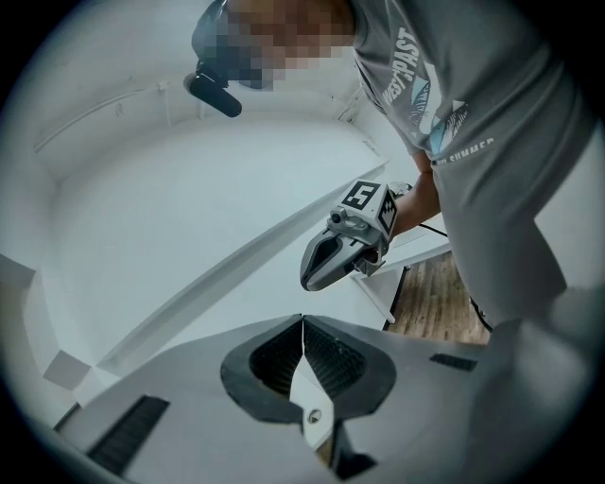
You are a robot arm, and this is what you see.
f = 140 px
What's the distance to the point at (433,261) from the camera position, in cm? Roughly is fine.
The camera is 144 centimeters from the point at (433,261).
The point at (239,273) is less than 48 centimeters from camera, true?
no
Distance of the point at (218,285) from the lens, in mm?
810 millimeters.
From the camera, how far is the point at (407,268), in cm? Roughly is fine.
Depth: 172 centimeters.
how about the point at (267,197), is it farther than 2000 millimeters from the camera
no
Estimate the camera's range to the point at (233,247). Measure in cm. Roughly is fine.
It's about 82 centimeters away.
